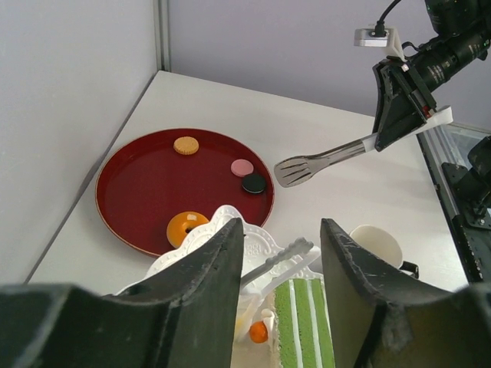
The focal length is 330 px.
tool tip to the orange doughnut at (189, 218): 40.4 centimetres
